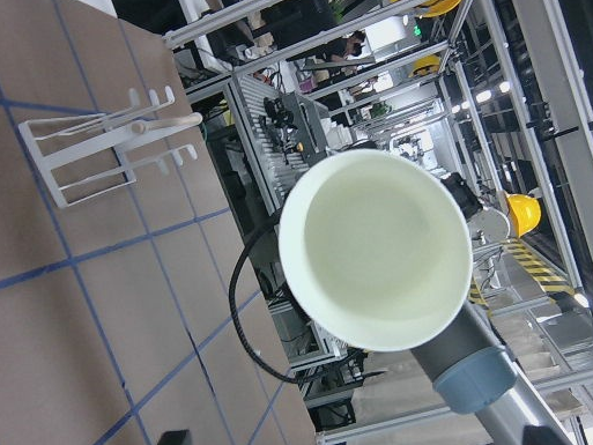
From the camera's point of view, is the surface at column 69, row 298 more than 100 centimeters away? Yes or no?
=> No.
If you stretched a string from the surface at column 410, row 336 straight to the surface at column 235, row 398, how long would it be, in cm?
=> Approximately 89.5 centimeters.
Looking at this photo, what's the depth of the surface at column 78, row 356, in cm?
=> Approximately 72.2 centimeters.
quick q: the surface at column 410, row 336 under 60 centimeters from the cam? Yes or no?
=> Yes.
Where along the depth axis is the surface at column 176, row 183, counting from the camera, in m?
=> Approximately 1.199 meters.
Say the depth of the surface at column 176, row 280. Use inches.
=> Approximately 41.3 inches.
